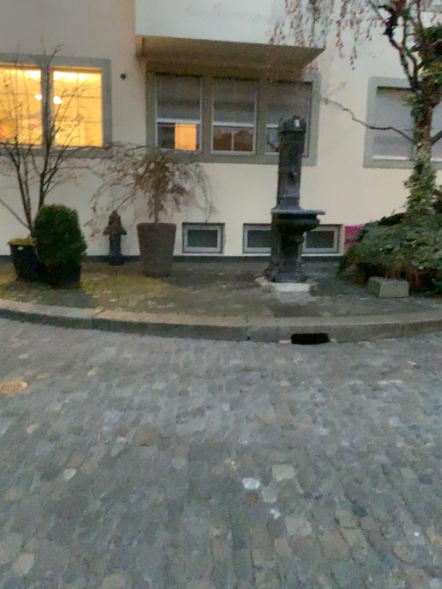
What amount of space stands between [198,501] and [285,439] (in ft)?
2.39

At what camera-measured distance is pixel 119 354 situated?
3.99 meters

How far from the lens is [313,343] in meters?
4.70

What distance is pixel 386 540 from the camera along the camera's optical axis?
6.11 feet

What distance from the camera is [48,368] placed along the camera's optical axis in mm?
3568

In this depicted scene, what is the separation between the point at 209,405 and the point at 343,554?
140cm

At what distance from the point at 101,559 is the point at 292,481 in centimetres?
92

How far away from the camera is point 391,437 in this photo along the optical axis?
2.70 meters

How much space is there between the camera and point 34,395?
306cm

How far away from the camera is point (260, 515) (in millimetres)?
1987

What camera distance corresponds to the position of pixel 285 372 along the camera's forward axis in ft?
12.3

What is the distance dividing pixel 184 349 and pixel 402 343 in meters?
2.15

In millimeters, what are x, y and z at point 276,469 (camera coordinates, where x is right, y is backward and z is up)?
(268, -2330, -867)

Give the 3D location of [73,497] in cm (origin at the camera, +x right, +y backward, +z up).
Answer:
(-61, -205, -88)

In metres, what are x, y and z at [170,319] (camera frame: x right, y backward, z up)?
(-0.50, -4.94, -0.32)

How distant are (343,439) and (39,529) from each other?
1578mm

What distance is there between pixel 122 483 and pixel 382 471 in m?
1.23

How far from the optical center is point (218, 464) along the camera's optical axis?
92.6 inches
